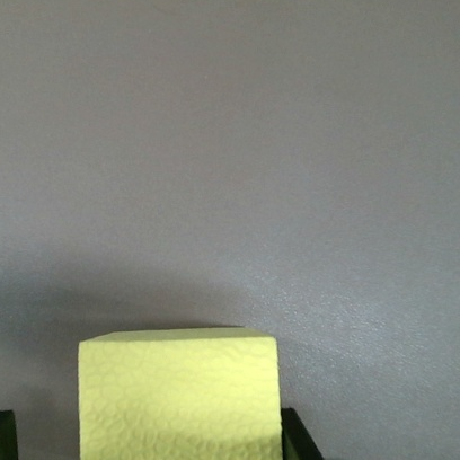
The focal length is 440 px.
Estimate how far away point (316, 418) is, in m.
0.18
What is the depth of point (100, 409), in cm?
13.1
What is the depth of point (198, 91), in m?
0.21
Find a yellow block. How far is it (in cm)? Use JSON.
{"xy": [179, 404], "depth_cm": 13.0}
